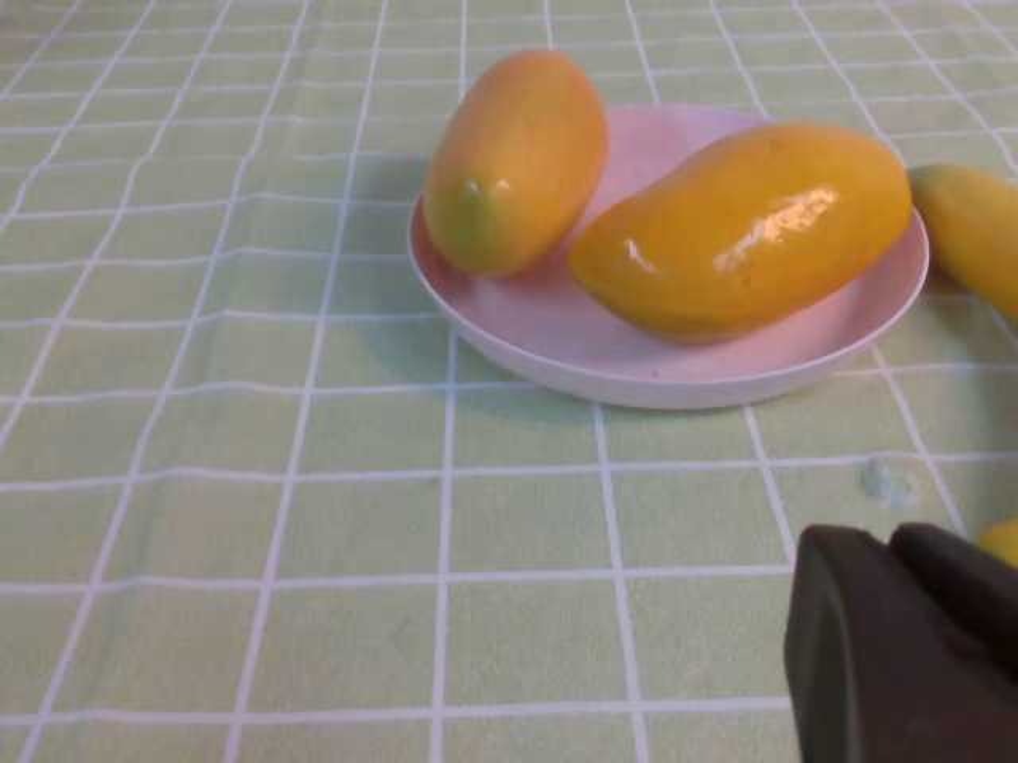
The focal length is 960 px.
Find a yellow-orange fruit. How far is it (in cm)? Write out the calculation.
Pixel: (517, 162)
Opposite edges: (446, 128), (588, 200)
Apparent size = sqrt((588 - 446)**2 + (200 - 128)**2) = 159 px
Physical size ~ 5.6 cm
Distance from the camera = focal length * physical size / apparent size = 960 * 5.6 / 159 = 33.8 cm
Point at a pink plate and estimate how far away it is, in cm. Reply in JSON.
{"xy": [535, 325], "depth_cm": 34.2}
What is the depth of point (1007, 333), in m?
0.331
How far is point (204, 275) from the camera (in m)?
0.376
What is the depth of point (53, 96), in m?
0.503
